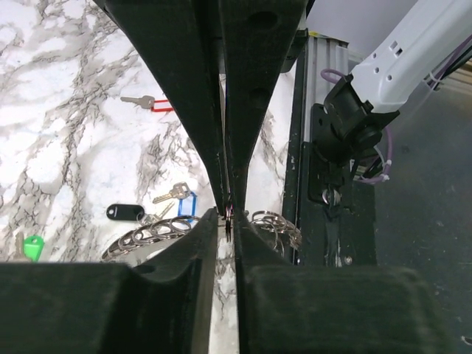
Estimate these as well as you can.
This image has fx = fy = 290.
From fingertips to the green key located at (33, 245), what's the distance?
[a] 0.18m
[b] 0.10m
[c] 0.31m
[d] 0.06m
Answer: c
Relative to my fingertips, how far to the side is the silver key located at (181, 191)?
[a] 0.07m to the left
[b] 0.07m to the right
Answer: a
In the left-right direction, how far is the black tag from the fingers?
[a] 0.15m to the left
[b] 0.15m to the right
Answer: a
